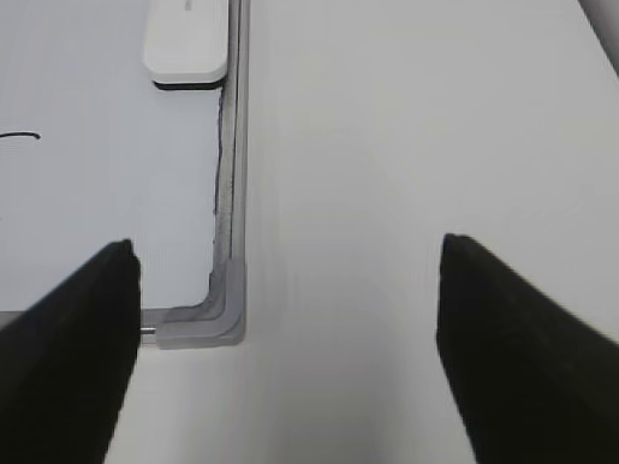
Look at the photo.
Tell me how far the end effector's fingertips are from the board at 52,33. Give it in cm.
42.3 cm

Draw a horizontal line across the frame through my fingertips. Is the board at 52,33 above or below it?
above

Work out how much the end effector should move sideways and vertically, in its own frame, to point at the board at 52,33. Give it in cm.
left by 18.2 cm, down by 3.5 cm

